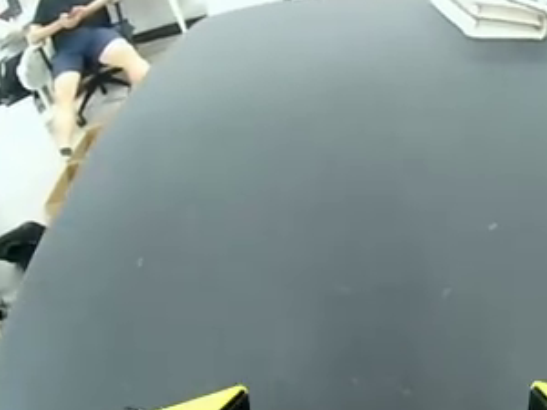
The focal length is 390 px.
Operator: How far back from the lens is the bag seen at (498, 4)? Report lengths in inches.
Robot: ~17.1 in
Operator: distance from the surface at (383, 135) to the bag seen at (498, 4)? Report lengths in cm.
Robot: ~33.1 cm
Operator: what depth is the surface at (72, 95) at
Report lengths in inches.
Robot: ~79.1 in
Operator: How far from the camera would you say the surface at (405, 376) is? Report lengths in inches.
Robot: ~7.2 in
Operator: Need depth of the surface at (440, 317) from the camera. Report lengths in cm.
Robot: ~20.0 cm
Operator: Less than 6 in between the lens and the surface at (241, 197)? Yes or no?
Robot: no
